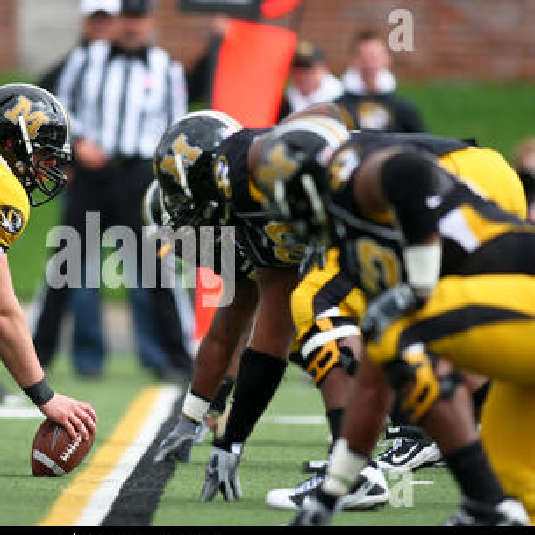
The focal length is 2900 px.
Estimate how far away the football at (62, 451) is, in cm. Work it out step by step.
Opposite edges: (31, 445), (92, 445)
Actual size: about 23.8 cm
Size in the image = 92 - 31 = 61 px
Depth = focal length * actual size / size in the image = 2900 * 23.8 / 61 = 1131.5 cm
